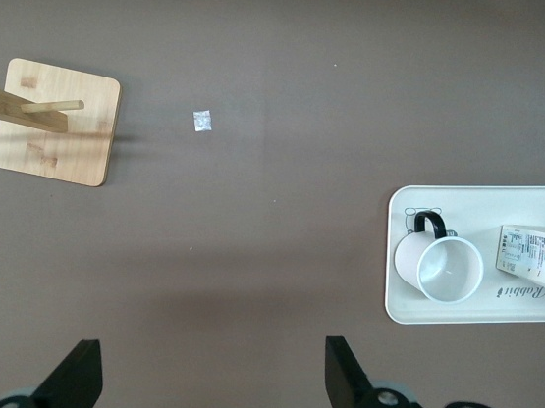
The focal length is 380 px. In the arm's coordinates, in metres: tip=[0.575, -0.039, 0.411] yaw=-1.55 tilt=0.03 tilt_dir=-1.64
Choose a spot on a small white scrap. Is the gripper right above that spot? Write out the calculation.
Small white scrap: at (202, 120)
Going straight down, the gripper lands at: (223, 219)
Gap right in the image ≈ -0.028 m
Gap up in the image ≈ 0.151 m
Image right, in the arm's axes = (cos(yaw), sin(yaw)) = (cos(-1.55), sin(-1.55)) = (0.021, -1.000)
Image up, in the arm's axes = (-sin(yaw), cos(yaw)) = (1.000, 0.021)
Move = gap right · image right + gap up · image up = -0.028 · (0.021, -1.000) + 0.151 · (1.000, 0.021) = (0.150, 0.031) m
Target = tip + move = (0.575, -0.039) + (0.150, 0.031) = (0.725, -0.008) m
Length of the move = √(0.150² + 0.031²) = 0.153 m
Lined up (within 0.02 m)? 0.153 ≥ 0.02, so no
